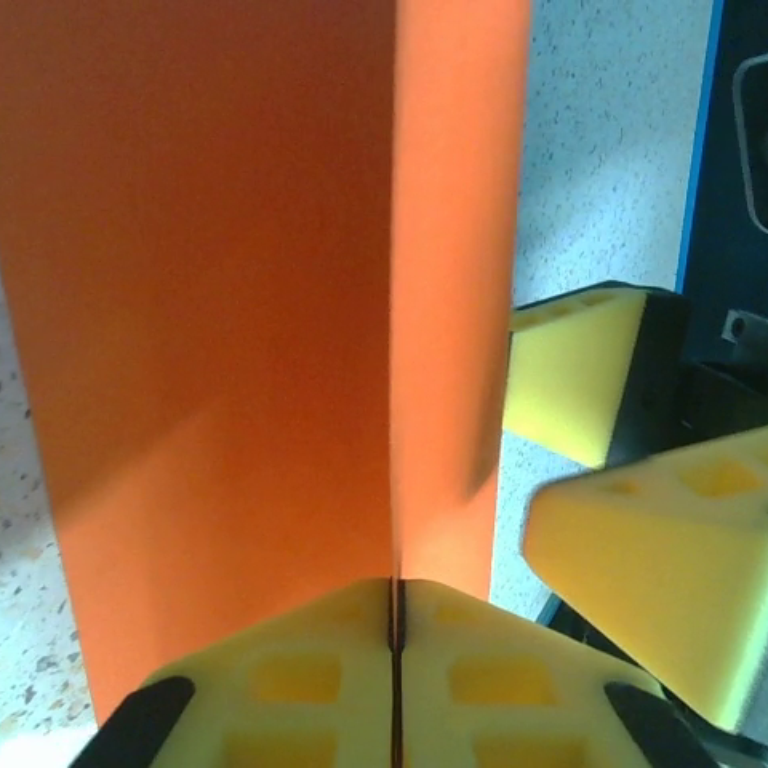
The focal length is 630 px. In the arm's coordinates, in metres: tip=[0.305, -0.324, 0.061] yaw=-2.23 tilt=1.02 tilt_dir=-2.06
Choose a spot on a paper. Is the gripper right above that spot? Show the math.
Paper: pixel (229, 288)
Where the gripper would land: (175, 517)
Error right in the picture ≈ -0.012 m, after correcting for the viewing angle (in raw pixels, the point is right of the landing spot)
Error up in the picture ≈ 0.049 m
Picture right, in the arm's axes = (cos(yaw), sin(yaw)) = (cos(-2.23), sin(-2.23)) = (-0.612, -0.790)
Picture up, in the arm's axes = (-sin(yaw), cos(yaw)) = (0.790, -0.612)
Move = error right · picture right + error up · picture up = -0.012 · (-0.612, -0.790) + 0.049 · (0.790, -0.612) = (0.046, -0.021) m
Goal = tip + move = (0.305, -0.324) + (0.046, -0.021) = (0.351, -0.345) m
Distance to move = √(0.046² + (-0.021)²) = 0.051 m
Lined up (within 0.02 m)? 0.051 ≥ 0.02, so no
